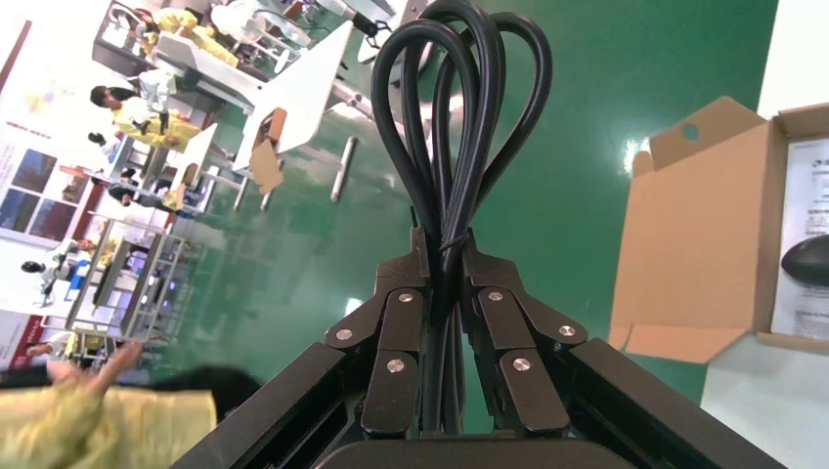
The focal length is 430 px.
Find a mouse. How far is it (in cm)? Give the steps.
Position in the image: (806, 262)
Opposite edges: (805, 240), (805, 282)
Size in pixels = 282 - 240 = 42 px
Real size: about 4.3 cm
Depth = focal length * real size / size in pixels = 430 * 4.3 / 42 = 44.0 cm
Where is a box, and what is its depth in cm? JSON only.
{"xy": [694, 244], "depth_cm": 50.7}
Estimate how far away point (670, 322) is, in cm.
51.3
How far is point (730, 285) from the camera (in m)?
0.45
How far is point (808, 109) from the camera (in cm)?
43.3
